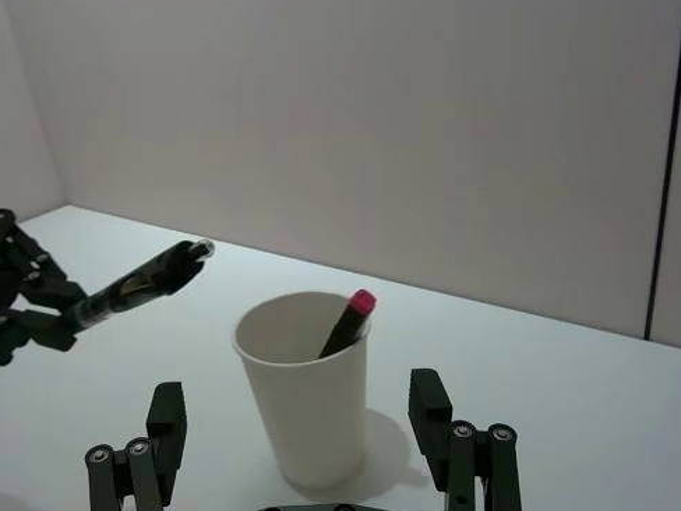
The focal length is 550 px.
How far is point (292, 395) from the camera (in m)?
0.320
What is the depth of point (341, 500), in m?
0.363
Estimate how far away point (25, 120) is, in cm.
90.3
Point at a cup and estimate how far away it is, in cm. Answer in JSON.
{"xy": [304, 400], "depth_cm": 32.2}
